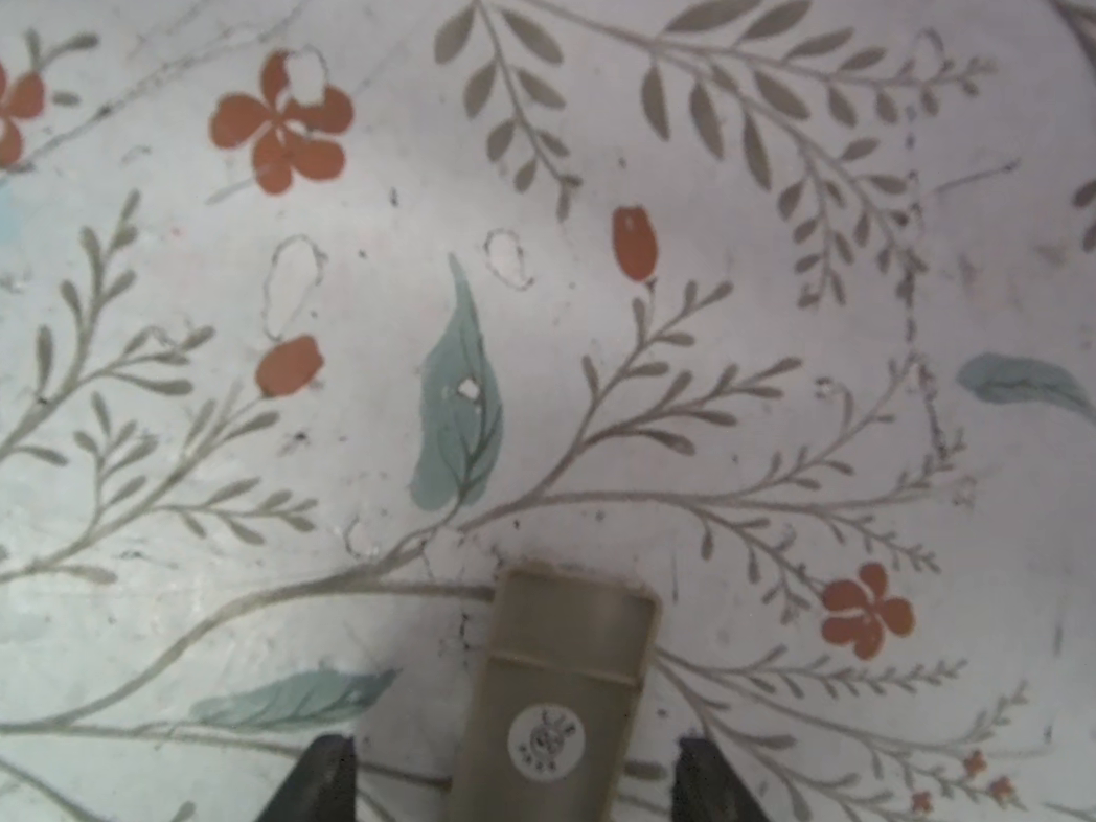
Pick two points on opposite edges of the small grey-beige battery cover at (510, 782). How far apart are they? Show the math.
Real span ≈ 2.4 cm
Endpoints: (454, 769), (611, 807)
Span in the image = √((611 − 454)² + (807 − 769)²) = 162 px
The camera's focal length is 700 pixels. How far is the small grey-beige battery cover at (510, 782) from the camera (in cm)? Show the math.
Depth = focal length × real span ÷ span in the image = 700 × 2.4 ÷ 162 = 10.4 cm
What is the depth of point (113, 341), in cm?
9.3
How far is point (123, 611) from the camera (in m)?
0.097
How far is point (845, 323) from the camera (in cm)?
10.0
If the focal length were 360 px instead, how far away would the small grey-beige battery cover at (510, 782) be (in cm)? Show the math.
Depth = focal length × real span ÷ span in the image = 360 × 2.4 ÷ 162 = 5.3 cm
